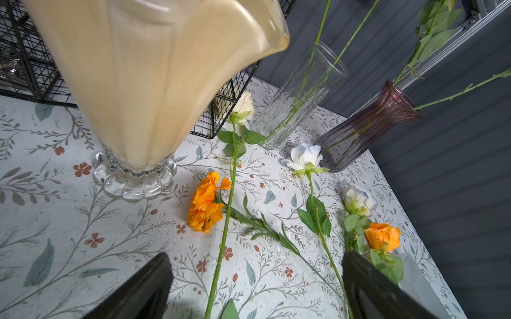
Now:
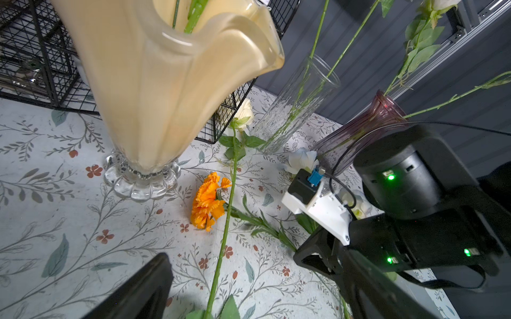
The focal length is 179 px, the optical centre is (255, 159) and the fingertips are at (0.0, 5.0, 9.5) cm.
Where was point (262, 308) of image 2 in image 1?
[264, 312]
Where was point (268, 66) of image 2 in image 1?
[270, 47]
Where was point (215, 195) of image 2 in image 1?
[213, 197]
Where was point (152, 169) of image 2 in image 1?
[144, 167]
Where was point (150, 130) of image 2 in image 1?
[135, 121]
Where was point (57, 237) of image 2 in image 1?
[41, 243]
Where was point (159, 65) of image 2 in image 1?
[133, 41]
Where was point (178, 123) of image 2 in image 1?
[169, 113]
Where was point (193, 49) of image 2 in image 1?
[173, 16]
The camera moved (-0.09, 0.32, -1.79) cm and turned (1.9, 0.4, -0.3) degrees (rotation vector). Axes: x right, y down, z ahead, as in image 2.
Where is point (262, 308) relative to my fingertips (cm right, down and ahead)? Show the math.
Match in image 1: (264, 312)
Lens distortion: small
Without the rotation = (264, 312) rotated by (-1.9, -0.4, 0.3) degrees = (262, 323)
Disparity in y = 323 - 308 = 15 px
Pixels from centre = 323 - 159 = 164 px
Depth = (focal length * move down - pixels from centre * move ahead) / disparity = (179 * 0.32 - 164 * (-1.79)) / 15 = (57.28 - (-293.56)) / 15 = 350.84 / 15 = 23.4 cm
Right of the camera ≈ 1.0 cm
Down from the camera ≈ 18.3 cm
Offset = (right, down, depth) - fingertips = (1.0, 18.3, 23.4) - (0.0, 5.0, 9.5) = (1.0, 13.3, 13.9) cm
If I closed now, would that point be between the fingertips? no
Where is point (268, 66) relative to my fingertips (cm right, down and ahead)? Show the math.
Match in image 1: (270, 47)
Lens distortion: small
Without the rotation = (270, 47) rotated by (-1.9, -0.4, 0.3) degrees = (269, 55)
Disparity in y = 55 - 66 = -11 px
Pixels from centre = 55 - 159 = -104 px
Depth = (focal length * move down - pixels from centre * move ahead) / disparity = (179 * 0.32 - (-104) * (-1.79)) / (-11) = (57.28 - 186.16) / (-11) = -128.88 / (-11) = 11.7 cm
Right of the camera ≈ 0.8 cm
Down from the camera ≈ -5.7 cm
Offset = (right, down, depth) - fingertips = (0.8, -5.7, 11.7) - (0.0, 5.0, 9.5) = (0.8, -10.7, 2.2) cm
If I closed now, would that point be between the fingertips? no
